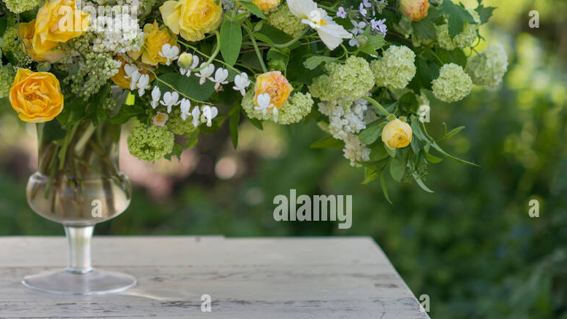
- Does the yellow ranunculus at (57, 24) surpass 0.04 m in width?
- Yes
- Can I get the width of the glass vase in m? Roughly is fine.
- 0.1 m
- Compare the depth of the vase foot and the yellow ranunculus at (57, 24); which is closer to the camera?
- The yellow ranunculus
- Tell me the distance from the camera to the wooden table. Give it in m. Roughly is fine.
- 1.5 m
